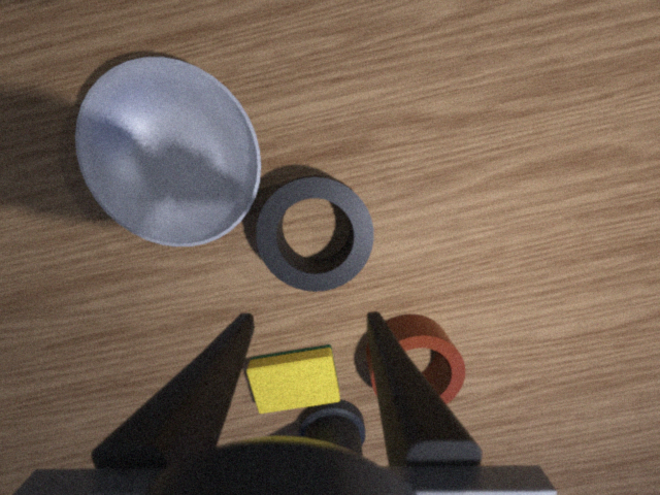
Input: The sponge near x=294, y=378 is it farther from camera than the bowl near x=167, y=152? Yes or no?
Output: yes
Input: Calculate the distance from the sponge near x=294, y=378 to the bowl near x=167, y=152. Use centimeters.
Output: Estimated: 29.0 cm.
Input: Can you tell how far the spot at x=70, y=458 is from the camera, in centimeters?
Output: 42.3 cm.
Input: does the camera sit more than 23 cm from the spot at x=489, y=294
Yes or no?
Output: yes
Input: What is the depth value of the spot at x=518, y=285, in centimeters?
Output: 36.2 cm or so.
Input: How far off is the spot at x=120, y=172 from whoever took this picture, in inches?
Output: The depth is 11.7 in.
